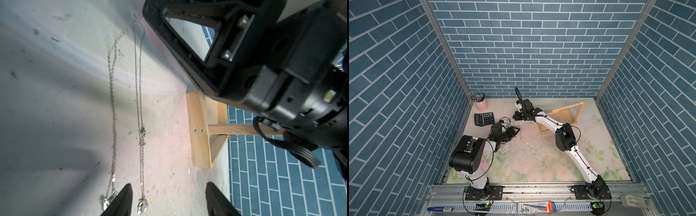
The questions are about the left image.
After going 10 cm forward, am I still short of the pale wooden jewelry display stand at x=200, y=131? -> yes
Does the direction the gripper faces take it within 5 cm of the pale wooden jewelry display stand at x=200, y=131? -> no
